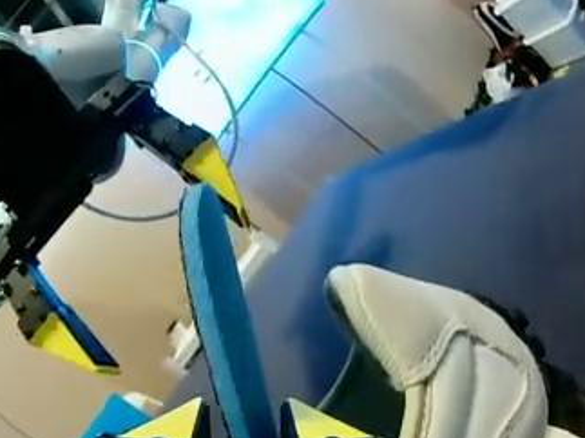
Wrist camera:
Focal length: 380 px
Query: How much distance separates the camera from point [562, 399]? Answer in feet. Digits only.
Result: 0.4
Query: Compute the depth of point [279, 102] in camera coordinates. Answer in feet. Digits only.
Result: 6.9
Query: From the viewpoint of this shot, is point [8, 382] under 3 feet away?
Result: No.
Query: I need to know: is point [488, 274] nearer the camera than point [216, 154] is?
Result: No.
